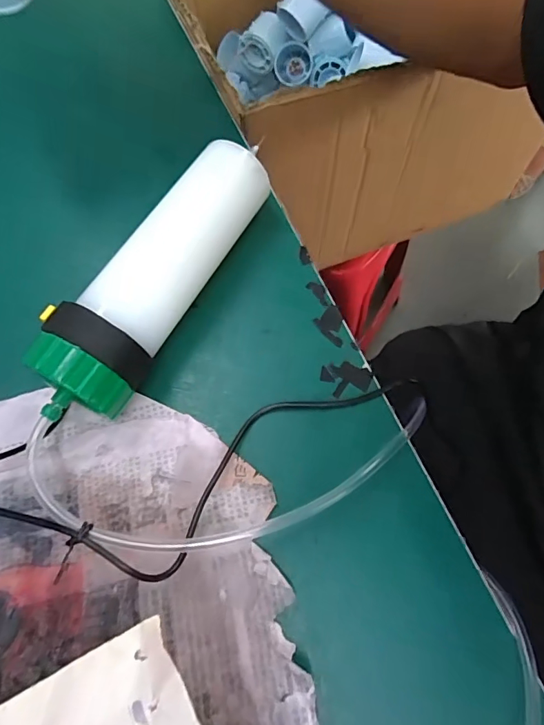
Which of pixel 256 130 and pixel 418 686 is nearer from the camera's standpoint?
pixel 418 686

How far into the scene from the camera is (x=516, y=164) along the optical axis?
1.958ft

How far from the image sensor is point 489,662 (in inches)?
9.21

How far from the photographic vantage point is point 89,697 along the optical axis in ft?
0.50

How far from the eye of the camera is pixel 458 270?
4.059 ft

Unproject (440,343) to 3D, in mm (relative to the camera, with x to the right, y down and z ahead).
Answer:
(184, -21, 490)

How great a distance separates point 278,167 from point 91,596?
382mm

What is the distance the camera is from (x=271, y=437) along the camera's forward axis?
0.27 meters

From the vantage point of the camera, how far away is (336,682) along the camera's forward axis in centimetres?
22.8

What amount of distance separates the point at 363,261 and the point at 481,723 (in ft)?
1.82

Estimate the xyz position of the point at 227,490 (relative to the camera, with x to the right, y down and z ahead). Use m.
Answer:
(-0.025, 0.072, 0.258)

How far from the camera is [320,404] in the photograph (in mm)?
281

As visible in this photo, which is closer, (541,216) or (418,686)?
(418,686)

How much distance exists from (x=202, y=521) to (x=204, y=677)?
2.77 inches

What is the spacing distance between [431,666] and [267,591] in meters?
0.09

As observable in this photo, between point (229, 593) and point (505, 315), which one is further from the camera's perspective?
point (505, 315)

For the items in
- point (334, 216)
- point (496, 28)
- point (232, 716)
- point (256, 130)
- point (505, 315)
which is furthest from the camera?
point (505, 315)

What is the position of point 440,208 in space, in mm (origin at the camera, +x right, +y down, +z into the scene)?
(235, -216, 623)

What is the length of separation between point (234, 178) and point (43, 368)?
0.559 feet

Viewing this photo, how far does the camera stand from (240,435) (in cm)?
27.2

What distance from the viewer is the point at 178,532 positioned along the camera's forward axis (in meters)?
0.25

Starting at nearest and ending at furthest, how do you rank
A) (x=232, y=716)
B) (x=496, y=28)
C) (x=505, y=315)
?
(x=232, y=716) < (x=496, y=28) < (x=505, y=315)

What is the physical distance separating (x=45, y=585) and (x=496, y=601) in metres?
0.24
